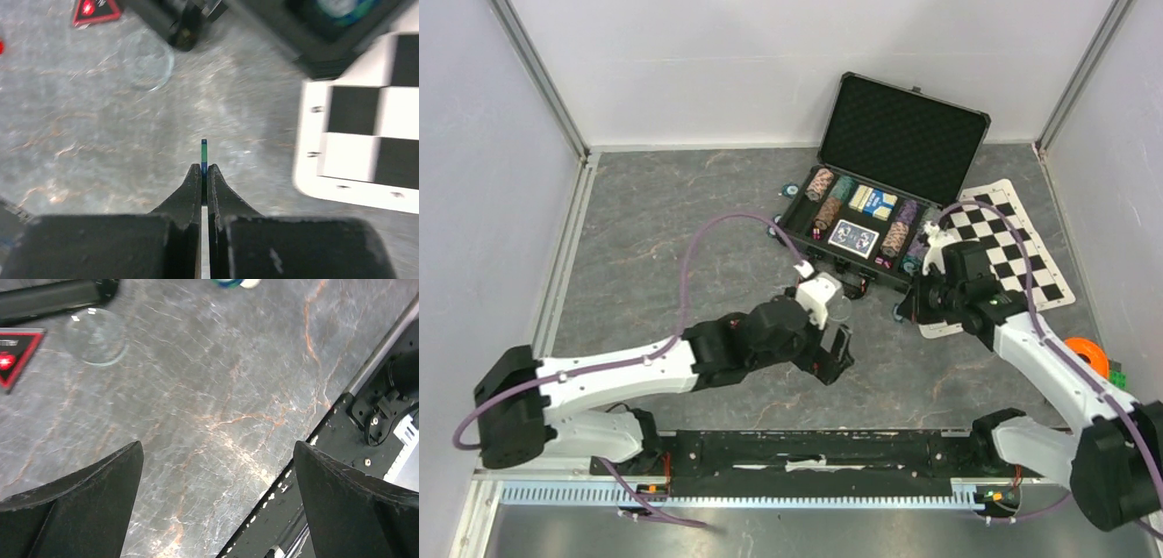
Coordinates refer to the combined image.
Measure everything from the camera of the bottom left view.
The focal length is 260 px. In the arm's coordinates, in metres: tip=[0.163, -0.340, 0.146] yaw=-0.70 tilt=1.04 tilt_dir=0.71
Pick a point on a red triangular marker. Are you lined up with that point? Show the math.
Red triangular marker: pixel (3, 355)
Where the gripper would land, going straight down: (186, 449)
Gap right in the image ~ -0.170 m
Gap up in the image ~ 0.084 m
Image right, in the arm's axes = (cos(yaw), sin(yaw)) = (cos(-0.70), sin(-0.70)) = (0.765, -0.644)
Image up, in the arm's axes = (-sin(yaw), cos(yaw)) = (0.644, 0.765)
Move = gap right * image right + gap up * image up = -0.170 * (0.765, -0.644) + 0.084 * (0.644, 0.765) = (-0.076, 0.174) m
Goal = tip + move = (0.163, -0.340) + (-0.076, 0.174) = (0.087, -0.166) m
Distance to move = sqrt((-0.076)**2 + 0.174**2) = 0.190 m
Lined up (within 0.02 m)? 0.190 >= 0.02, so no
